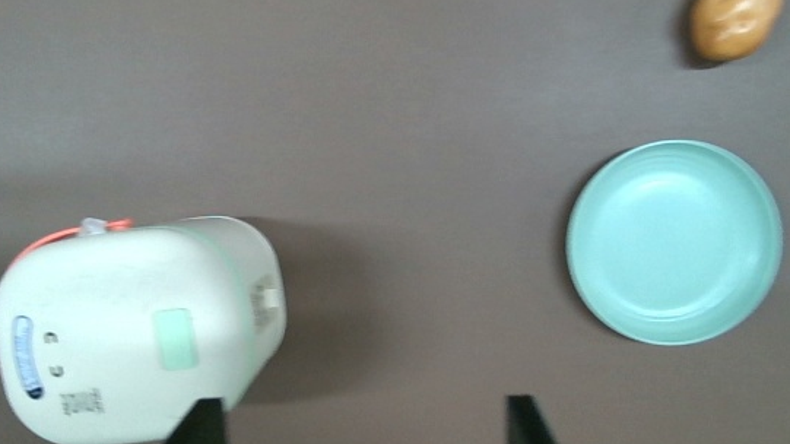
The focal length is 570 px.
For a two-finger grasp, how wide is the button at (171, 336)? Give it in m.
0.026 m
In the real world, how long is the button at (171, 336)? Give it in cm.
4.4 cm
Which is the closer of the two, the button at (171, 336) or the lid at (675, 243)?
The button
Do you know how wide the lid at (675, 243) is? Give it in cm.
20.2 cm
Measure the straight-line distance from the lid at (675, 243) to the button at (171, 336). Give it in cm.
46.4 cm
